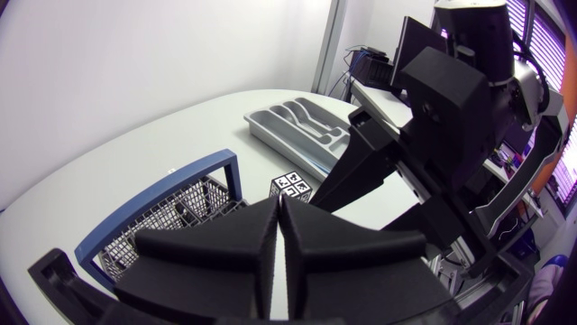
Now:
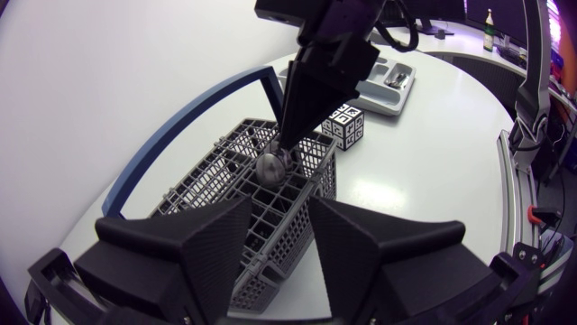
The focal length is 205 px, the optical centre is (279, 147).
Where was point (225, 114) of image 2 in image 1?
[189, 136]
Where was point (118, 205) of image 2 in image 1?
[91, 256]
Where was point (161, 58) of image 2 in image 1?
[148, 57]
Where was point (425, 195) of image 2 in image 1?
hidden
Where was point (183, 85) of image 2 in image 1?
[159, 90]
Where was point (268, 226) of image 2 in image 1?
hidden
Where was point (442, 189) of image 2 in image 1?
hidden
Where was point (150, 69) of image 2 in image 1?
[133, 64]
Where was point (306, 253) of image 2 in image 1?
hidden
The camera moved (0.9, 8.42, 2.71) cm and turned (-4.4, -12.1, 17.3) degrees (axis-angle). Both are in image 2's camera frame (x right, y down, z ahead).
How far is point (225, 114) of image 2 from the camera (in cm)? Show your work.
In image 1: (189, 136)
Lens distortion: too large to triangulate
Depth by eye ≈ 58.0 cm
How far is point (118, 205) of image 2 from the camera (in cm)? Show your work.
In image 1: (91, 256)
Lens distortion: too large to triangulate
Depth by eye ≈ 10.3 cm
